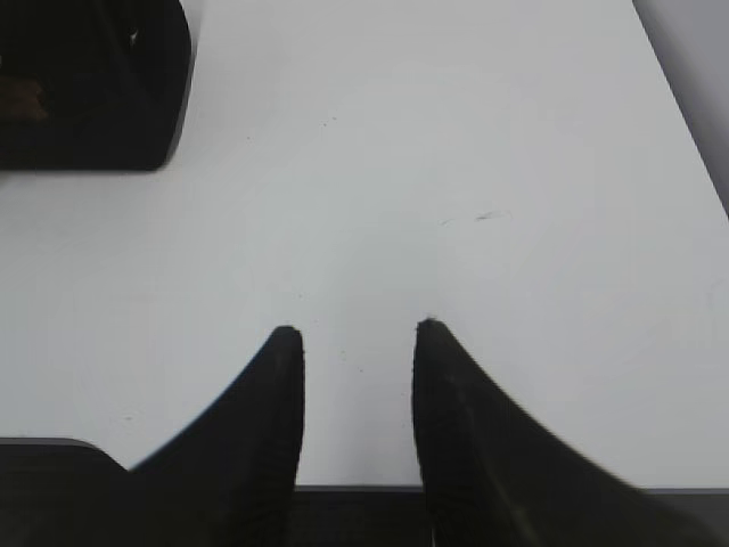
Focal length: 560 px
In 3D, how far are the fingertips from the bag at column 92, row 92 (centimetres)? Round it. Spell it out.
thirty-three centimetres

